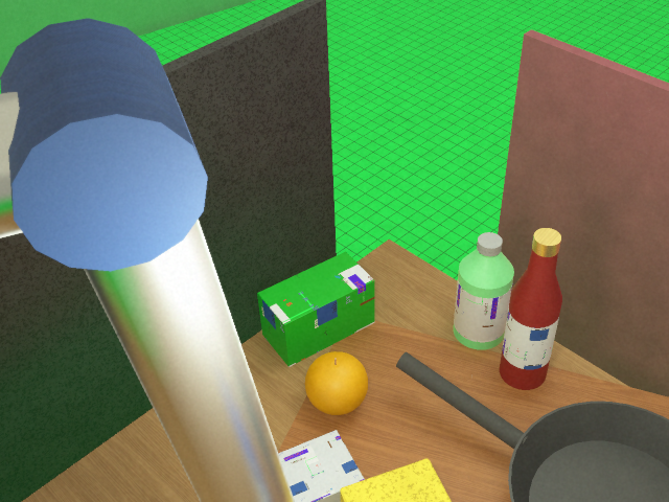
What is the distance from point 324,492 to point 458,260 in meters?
1.416

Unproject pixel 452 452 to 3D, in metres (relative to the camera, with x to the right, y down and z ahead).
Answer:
(0.139, 0.238, 0.992)

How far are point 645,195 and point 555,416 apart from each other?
473mm

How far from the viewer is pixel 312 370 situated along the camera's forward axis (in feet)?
3.323

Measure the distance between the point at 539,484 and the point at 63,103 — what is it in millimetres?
780

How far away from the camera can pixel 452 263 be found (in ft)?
7.456

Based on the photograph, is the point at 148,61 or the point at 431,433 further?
the point at 431,433

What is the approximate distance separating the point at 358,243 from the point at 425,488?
146.0 cm

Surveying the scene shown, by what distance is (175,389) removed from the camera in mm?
450

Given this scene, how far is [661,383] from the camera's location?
57.58 inches

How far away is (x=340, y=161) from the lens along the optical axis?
2.631 m

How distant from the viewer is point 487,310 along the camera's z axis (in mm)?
1056

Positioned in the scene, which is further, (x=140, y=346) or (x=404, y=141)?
(x=404, y=141)

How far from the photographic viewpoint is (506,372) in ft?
3.460

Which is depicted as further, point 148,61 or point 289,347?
point 289,347

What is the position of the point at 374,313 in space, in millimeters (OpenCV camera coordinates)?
(55, 84, 1136)

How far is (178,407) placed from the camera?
46.2cm
